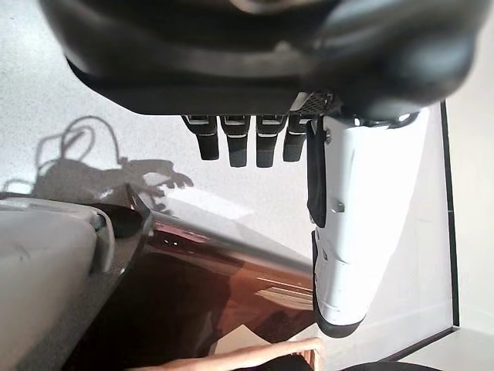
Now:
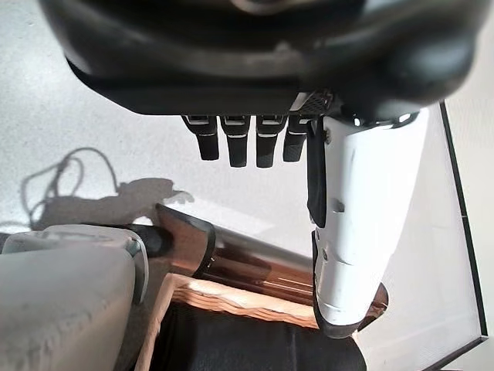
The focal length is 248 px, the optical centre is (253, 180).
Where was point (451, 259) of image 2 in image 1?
[433, 251]
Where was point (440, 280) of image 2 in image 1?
[419, 271]
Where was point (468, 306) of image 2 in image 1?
[443, 296]
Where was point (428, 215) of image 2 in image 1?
[413, 207]
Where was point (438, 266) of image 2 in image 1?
[419, 257]
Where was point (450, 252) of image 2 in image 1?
[432, 244]
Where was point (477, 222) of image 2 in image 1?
[462, 217]
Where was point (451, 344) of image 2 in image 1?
[423, 331]
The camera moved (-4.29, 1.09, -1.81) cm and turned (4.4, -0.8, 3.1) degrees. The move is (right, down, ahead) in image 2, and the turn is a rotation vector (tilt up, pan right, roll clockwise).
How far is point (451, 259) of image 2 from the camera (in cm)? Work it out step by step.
Match in image 1: (433, 251)
Lens distortion: small
Corrected for the turn = (433, 251) rotated by (-4.4, 0.8, -3.1) degrees = (447, 263)
Parallax in x = 447 − 451 = -4 px, too small to triangulate
Depth ≈ 130.1 cm
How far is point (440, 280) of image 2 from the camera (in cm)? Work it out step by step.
Match in image 1: (419, 271)
Lens distortion: small
Corrected for the turn = (419, 271) rotated by (-4.4, 0.8, -3.1) degrees = (435, 285)
Parallax in x = 435 − 440 = -5 px, too small to triangulate
Depth ≈ 120.1 cm
